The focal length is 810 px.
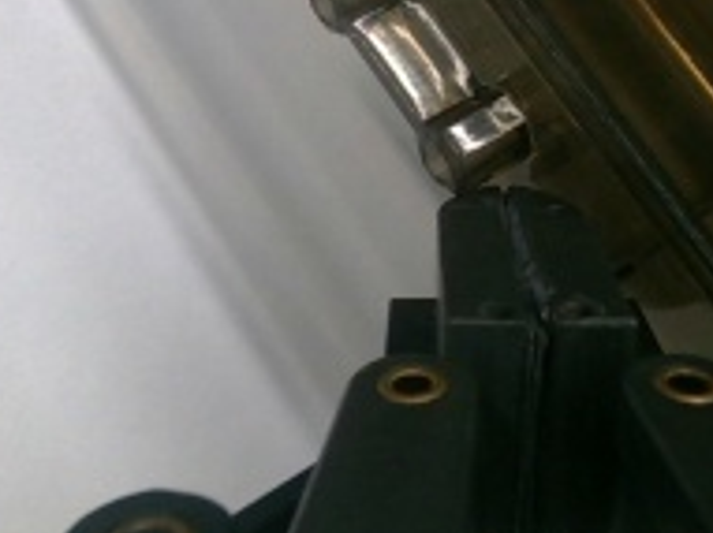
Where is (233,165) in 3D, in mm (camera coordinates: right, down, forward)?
(-22, -18, 148)

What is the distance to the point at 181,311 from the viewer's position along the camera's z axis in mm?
140

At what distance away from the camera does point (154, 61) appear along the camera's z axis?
0.152 meters

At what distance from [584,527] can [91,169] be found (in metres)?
0.105

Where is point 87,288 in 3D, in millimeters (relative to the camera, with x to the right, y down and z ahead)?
(-44, 3, 139)

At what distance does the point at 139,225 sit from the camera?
0.143 m

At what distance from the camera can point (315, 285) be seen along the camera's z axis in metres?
0.144

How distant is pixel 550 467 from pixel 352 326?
7.2 centimetres

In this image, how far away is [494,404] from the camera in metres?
0.072

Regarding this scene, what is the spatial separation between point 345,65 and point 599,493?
10.5 cm

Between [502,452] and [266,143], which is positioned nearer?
[502,452]

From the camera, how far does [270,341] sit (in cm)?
14.1

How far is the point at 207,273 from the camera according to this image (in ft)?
0.467

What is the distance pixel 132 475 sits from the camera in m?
0.132

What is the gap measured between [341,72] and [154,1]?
3.8 centimetres

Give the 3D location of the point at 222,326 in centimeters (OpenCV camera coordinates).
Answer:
(-2.2, 1.0, 14.0)

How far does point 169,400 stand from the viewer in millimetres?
136

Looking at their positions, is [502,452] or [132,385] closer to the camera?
[502,452]
